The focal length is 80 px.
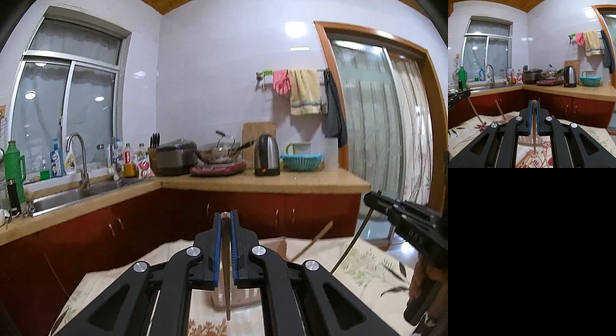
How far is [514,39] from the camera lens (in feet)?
5.301

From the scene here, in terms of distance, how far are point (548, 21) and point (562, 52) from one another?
0.819 m

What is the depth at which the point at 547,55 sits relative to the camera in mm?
1454

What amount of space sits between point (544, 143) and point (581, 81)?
781 mm

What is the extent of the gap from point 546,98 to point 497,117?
529 millimetres

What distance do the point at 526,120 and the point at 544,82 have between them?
0.946m

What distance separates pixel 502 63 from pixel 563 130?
1825 millimetres

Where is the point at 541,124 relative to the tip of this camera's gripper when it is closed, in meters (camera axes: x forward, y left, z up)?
(-0.056, -0.005, -0.007)

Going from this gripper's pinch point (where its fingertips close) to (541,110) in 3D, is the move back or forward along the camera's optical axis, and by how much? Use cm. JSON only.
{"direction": "back", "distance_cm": 3.2}

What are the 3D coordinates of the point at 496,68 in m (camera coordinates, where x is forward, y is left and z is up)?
(1.593, 0.767, 0.330)

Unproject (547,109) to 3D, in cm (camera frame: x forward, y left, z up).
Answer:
(82.3, -16.6, -27.6)

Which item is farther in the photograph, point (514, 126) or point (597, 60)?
point (597, 60)

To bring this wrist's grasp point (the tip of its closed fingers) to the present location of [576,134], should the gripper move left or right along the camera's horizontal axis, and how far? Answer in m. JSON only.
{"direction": "right", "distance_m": 0.034}

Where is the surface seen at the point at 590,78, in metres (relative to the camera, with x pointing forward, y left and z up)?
(0.666, -0.606, 0.061)

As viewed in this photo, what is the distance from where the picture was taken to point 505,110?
0.963 m

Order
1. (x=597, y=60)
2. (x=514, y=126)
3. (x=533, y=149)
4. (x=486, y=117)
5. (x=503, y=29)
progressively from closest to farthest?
(x=514, y=126) < (x=533, y=149) < (x=486, y=117) < (x=597, y=60) < (x=503, y=29)

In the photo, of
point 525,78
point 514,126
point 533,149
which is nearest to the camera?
point 514,126

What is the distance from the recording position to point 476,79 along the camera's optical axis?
1.187 metres

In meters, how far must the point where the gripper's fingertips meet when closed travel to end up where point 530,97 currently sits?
0.917

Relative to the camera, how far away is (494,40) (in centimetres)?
150.4

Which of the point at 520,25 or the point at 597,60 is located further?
the point at 520,25

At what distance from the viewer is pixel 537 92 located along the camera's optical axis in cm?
91.9

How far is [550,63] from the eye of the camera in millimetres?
1409

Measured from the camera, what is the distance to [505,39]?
1.655 meters

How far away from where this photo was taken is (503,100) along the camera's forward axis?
96.2 cm

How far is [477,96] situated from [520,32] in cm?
175.3

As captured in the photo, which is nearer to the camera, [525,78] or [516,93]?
[516,93]
